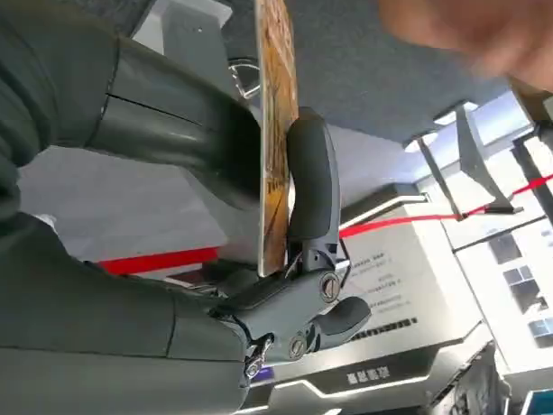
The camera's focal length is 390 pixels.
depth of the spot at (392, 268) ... 5.41 meters
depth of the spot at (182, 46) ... 1.30 meters
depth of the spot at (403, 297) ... 5.30 meters
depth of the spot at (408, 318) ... 5.23 meters
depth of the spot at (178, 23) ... 1.34 meters
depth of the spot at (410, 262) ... 5.30 meters
